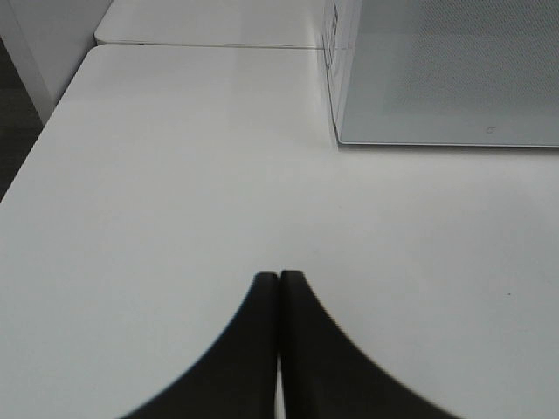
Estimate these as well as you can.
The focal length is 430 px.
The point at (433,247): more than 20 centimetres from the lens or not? yes
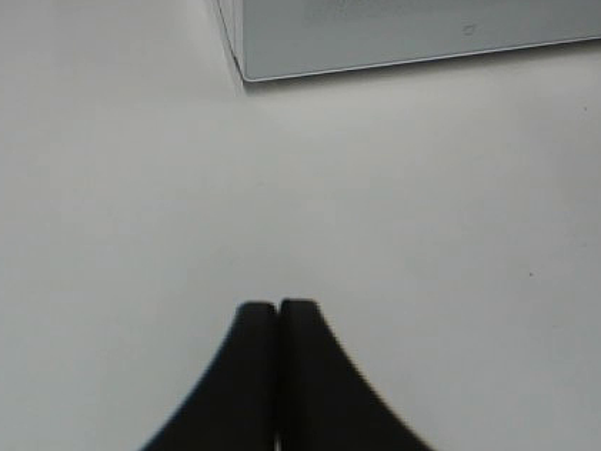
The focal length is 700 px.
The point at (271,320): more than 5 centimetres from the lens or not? yes
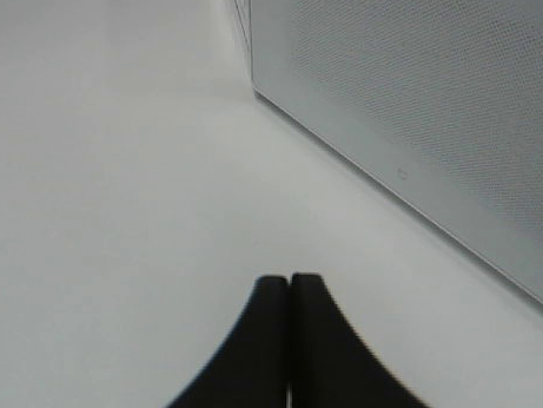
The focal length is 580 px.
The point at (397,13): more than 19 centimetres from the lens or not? yes
